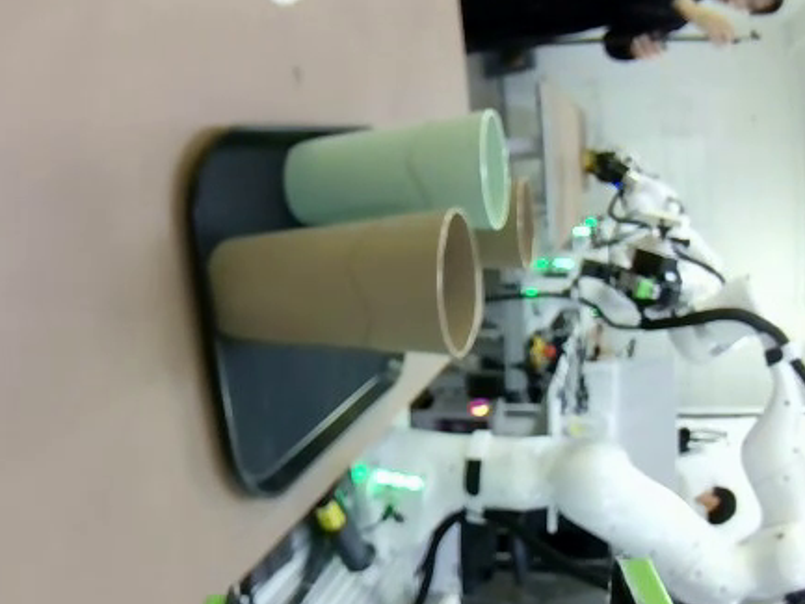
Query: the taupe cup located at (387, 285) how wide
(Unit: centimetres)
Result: 7.1 centimetres
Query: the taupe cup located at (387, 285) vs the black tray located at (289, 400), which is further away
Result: the black tray
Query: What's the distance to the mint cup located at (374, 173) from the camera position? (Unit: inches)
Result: 18.7 inches
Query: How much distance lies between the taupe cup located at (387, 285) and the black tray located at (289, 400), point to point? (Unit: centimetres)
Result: 18.9 centimetres
